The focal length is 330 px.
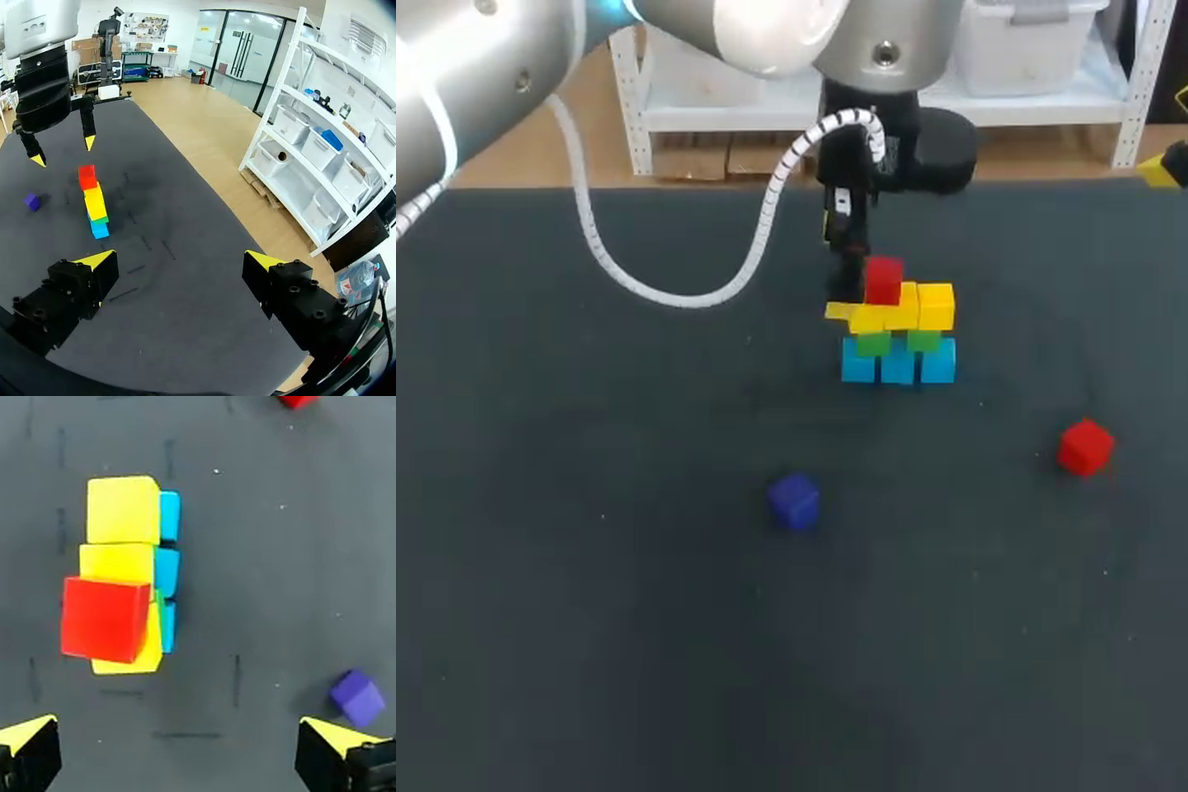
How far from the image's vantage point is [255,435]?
22.7 centimetres

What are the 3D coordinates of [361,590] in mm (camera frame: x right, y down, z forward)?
(129, -3, 240)

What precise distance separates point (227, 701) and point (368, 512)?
0.19 metres

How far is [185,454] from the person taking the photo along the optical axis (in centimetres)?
22.8

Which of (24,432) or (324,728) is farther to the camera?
(24,432)

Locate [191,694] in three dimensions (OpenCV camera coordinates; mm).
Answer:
(-4, 76, 244)

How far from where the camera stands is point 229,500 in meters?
0.23

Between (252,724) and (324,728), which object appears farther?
(252,724)

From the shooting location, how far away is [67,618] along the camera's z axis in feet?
0.39

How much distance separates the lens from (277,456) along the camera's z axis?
0.752ft

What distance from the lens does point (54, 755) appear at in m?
0.09

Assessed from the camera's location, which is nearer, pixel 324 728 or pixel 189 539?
pixel 324 728

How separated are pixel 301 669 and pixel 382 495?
0.16 meters

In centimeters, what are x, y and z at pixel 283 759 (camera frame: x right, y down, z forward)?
(7.6, 14.1, 25.1)

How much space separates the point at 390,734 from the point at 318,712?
0.09 metres

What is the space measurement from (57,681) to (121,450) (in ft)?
0.62

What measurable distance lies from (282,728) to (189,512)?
185mm

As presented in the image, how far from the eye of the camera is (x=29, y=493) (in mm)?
227

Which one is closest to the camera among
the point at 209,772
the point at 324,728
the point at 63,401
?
the point at 324,728

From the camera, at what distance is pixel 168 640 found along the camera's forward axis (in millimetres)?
215

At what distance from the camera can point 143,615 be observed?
134 millimetres

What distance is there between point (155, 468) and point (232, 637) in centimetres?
13.6

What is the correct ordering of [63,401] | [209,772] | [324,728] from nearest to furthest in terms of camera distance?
1. [324,728]
2. [63,401]
3. [209,772]
